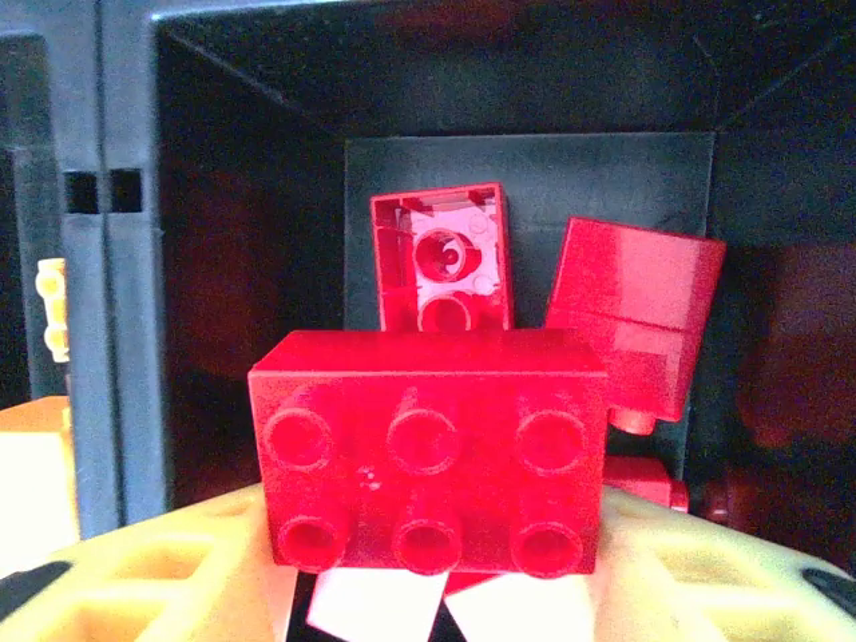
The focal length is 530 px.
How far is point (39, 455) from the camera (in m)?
0.112
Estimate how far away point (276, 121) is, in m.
0.115
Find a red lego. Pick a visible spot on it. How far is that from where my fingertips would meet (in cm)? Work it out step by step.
Where the fingertips would meet: at (433, 509), depth: about 9.4 cm
Red lego: at (425, 454), depth: about 7.0 cm
Ahead = object depth - fingertip depth = 7.0 - 9.4 = -2.4 cm
Right of the fingertips: about -0.1 cm
Down from the fingertips: about -1.6 cm
Straight-line distance = sqrt(ahead^2 + right^2 + down^2) = sqrt((-2.4)^2 + (-0.1)^2 + (-1.6)^2) = 2.9 cm
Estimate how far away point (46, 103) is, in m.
0.144
